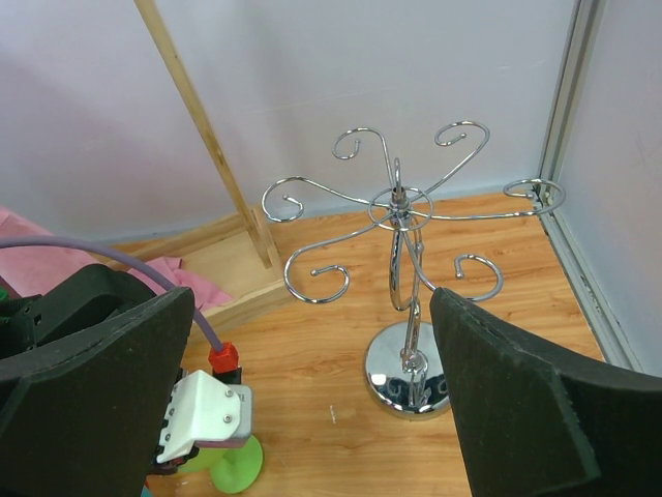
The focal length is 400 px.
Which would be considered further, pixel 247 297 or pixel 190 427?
pixel 247 297

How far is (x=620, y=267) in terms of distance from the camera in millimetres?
591

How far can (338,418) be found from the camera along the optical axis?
56.3 centimetres

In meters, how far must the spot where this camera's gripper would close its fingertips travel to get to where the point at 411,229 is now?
0.217

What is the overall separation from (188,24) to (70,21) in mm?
181

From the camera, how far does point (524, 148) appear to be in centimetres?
76.1

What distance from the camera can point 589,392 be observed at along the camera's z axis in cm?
6.1

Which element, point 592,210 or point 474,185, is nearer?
point 592,210

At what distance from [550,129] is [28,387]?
0.824 metres

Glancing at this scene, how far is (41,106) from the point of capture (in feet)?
2.343

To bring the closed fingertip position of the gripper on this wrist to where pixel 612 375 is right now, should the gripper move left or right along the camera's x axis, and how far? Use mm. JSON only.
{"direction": "right", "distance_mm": 58}

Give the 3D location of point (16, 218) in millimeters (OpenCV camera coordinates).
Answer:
(-338, -29, 432)

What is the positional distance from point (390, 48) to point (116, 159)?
1.853 ft

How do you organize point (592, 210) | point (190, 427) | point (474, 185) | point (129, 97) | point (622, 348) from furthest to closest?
1. point (474, 185)
2. point (129, 97)
3. point (592, 210)
4. point (622, 348)
5. point (190, 427)

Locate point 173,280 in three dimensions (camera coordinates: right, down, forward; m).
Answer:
(-0.295, 0.065, 0.765)

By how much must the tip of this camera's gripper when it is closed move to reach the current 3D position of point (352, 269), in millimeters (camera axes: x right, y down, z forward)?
(51, 24, 587)

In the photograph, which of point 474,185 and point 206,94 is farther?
point 474,185

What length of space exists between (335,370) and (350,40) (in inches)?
20.09

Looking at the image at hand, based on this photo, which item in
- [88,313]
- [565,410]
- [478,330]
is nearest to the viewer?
[565,410]

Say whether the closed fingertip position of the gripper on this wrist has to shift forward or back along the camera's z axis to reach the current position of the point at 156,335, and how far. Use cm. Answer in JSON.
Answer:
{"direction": "back", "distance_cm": 3.1}

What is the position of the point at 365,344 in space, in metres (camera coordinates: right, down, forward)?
(0.059, 0.154, 0.631)

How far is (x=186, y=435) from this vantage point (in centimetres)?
28.3

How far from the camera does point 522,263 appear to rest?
0.672 metres

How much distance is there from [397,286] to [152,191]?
66.5cm

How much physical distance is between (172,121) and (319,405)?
1.820 ft

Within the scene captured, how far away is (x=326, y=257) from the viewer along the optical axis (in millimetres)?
769

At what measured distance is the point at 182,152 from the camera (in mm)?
783
